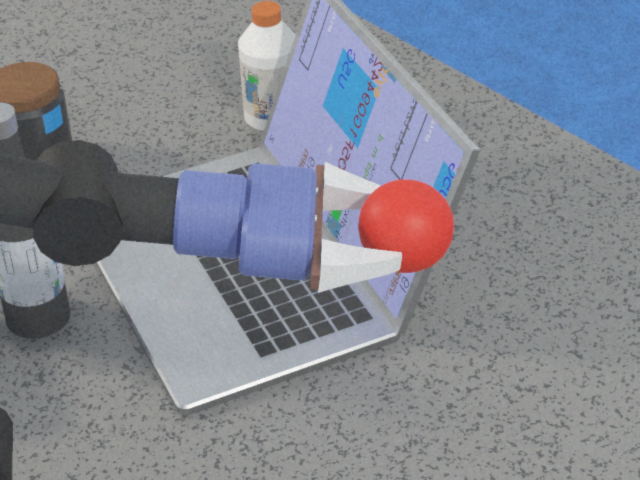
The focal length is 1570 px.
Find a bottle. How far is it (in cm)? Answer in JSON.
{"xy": [263, 61], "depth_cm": 161.4}
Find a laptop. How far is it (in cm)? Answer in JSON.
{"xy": [286, 322], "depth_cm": 142.2}
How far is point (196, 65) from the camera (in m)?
1.77
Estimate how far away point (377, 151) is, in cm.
143.7
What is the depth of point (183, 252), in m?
1.09
